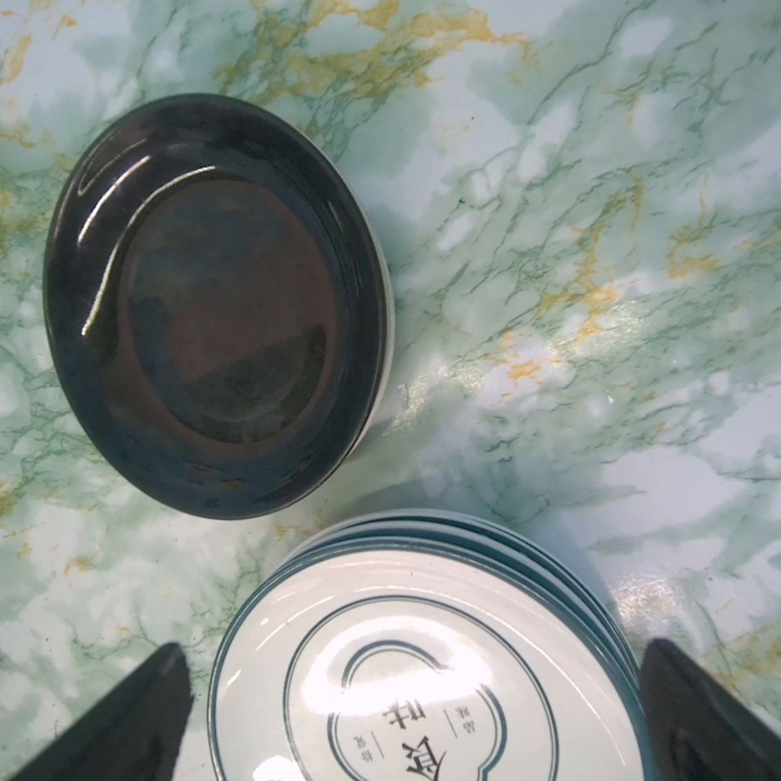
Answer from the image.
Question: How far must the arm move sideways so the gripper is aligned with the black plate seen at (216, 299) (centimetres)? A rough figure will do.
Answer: Left by 8 centimetres

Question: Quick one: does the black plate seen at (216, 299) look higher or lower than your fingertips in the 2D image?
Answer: Higher

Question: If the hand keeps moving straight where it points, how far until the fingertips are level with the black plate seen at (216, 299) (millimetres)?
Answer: 127 millimetres

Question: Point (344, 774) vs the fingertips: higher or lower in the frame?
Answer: Lower

